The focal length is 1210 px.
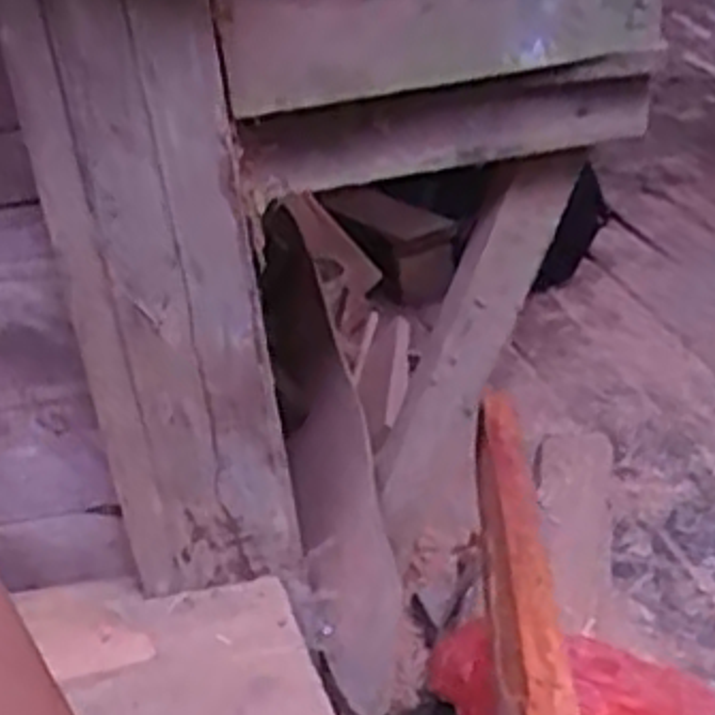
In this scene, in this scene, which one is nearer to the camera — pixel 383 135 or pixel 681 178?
pixel 383 135

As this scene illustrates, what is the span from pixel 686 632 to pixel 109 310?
885 millimetres

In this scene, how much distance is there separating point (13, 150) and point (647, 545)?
40.72 inches

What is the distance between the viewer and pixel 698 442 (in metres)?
1.767

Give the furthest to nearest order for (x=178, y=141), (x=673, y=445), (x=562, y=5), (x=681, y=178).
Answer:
(x=681, y=178) > (x=673, y=445) > (x=562, y=5) > (x=178, y=141)

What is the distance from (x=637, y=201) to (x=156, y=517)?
6.836 feet

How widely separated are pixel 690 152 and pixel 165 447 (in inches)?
87.92

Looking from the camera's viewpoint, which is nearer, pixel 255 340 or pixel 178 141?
pixel 178 141

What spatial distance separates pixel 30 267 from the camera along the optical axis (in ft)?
2.695

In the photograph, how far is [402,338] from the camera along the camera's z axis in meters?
1.692

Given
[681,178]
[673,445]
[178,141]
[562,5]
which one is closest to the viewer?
[178,141]

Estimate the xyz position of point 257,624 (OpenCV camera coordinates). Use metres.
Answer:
(-0.073, 0.195, 0.876)

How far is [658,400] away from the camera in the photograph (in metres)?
1.899

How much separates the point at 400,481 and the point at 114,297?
361 millimetres

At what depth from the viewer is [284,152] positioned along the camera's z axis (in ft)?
2.881

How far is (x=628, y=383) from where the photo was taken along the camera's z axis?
6.426 ft

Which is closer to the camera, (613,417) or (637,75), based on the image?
(637,75)

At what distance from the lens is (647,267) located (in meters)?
2.360

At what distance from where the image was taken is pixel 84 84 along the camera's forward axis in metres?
0.729

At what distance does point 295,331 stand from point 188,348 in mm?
347

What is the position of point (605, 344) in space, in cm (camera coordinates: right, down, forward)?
(41.4, -2.1, 204.3)

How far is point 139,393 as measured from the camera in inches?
32.67

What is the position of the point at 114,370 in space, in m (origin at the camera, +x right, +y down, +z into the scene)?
(-0.165, 0.009, 0.819)
